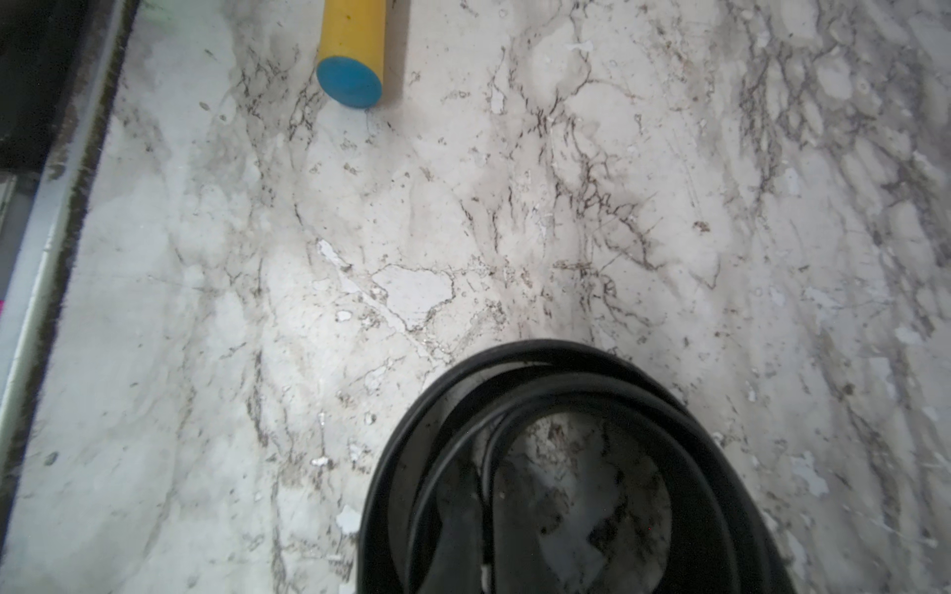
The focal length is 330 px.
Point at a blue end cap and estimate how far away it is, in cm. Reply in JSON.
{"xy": [351, 83], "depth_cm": 13.4}
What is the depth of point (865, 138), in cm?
17.9
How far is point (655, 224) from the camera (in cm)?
15.0
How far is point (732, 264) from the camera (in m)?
0.149
